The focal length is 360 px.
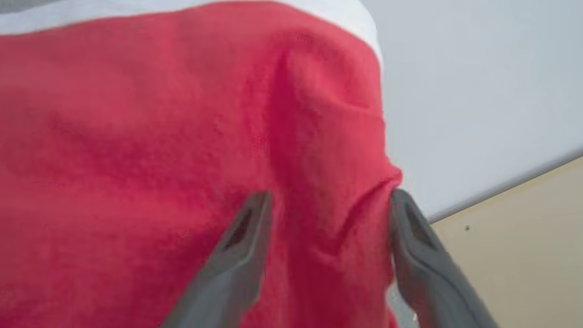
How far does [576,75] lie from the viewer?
1.506ft

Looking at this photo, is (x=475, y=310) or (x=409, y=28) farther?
(x=409, y=28)

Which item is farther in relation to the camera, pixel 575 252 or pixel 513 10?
pixel 575 252

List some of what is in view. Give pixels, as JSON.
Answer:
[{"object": "garment", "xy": [93, 193]}]

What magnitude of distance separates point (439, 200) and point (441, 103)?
0.703 feet

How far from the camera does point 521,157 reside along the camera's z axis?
0.58 metres

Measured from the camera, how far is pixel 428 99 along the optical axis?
53.2 centimetres

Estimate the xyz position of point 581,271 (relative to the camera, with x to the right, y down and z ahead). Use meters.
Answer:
(0.452, 0.166, 0.483)

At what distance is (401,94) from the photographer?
1.719ft

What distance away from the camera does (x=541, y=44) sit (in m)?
0.44

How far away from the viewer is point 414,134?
0.58 meters

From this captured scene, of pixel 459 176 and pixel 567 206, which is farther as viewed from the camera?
pixel 459 176

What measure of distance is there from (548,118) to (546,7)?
19.4 cm

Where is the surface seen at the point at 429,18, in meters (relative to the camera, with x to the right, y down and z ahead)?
(0.174, -0.184, 0.443)

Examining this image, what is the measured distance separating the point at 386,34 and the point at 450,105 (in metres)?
0.17

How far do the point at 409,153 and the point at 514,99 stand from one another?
0.609 ft

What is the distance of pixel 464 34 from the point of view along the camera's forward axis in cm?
45.7
